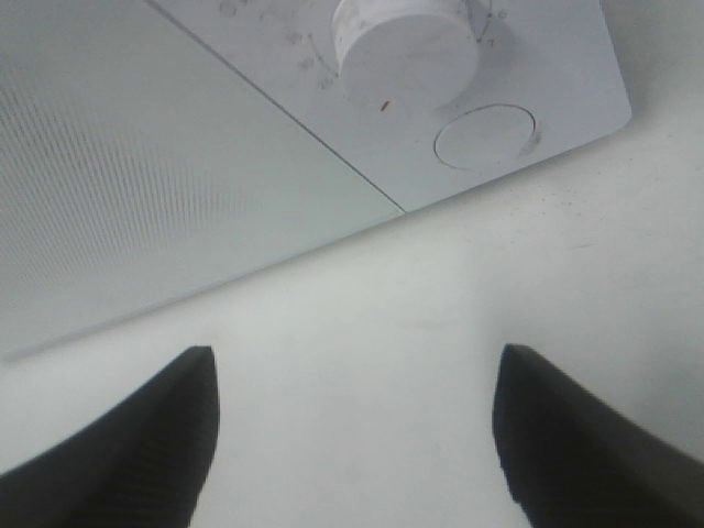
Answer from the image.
How far is the surface at (91,54) from me, looking through this camera in inches? A rough figure will do. Answer in a sentence.
Answer:
The surface at (91,54) sits about 6 in away.
What is the direct line distance between the surface at (418,339) and the surface at (99,215) in inches? A rough figure will do. Tell me briefly.
Answer:
approx 6 in
Ranking the surface at (640,342) and the surface at (418,339) by distance from the camera, which comes out farther? Answer in a sentence.
Answer:
That would be the surface at (418,339).
Given 9.1 in, is the surface at (70,51) nearer the camera than that?
Answer:
yes
Camera-to-surface at (678,240) range in inches? A rough figure will do. Answer in a sentence.
Answer:
It's roughly 8 in from the lens.
Which is the more faraway one, the surface at (99,215) or the surface at (124,267)? Answer in a sentence.
Answer:
That's the surface at (124,267).
